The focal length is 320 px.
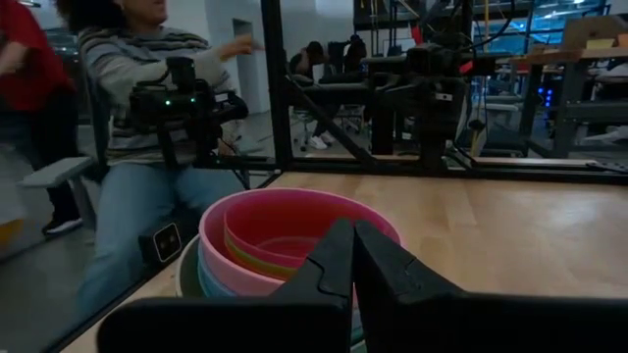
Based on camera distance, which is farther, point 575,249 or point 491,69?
point 491,69

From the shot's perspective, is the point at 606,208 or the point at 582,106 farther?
the point at 582,106

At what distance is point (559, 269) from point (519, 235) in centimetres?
8.3

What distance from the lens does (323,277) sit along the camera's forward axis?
6.6 cm

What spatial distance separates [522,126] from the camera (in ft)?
7.840

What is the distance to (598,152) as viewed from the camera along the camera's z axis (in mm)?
2025

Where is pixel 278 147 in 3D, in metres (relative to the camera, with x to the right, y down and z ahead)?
(-0.098, -0.075, 0.810)

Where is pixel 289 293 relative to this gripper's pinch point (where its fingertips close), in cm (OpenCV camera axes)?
(-1.6, 0.4, -4.9)

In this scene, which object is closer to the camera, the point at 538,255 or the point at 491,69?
the point at 538,255

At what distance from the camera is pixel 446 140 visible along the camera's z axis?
70.4 centimetres

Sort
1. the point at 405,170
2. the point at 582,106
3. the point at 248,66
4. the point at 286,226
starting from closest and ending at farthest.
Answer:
the point at 286,226 < the point at 405,170 < the point at 582,106 < the point at 248,66

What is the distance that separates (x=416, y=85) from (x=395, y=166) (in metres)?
0.235

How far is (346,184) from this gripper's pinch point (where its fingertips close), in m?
0.601

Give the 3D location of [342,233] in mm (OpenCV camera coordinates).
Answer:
(7, 16, 91)

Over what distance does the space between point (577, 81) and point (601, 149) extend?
22.71 inches

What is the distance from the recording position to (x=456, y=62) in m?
0.591

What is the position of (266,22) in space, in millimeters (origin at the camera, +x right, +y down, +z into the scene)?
(-112, -346, 708)

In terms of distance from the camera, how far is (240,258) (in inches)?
7.66

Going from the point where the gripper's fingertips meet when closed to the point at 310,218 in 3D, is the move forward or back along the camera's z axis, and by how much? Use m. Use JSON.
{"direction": "forward", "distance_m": 0.182}

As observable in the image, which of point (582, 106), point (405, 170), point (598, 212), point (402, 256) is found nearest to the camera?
point (402, 256)

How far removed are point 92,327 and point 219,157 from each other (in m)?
0.600

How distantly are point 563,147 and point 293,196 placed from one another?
7.094 ft

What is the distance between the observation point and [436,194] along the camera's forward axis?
0.630 meters

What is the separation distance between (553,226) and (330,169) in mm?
464

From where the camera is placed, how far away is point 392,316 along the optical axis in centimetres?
6.1

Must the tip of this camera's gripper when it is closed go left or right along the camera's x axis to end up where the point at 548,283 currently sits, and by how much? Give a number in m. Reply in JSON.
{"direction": "right", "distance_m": 0.253}

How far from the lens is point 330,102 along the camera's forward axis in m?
1.070
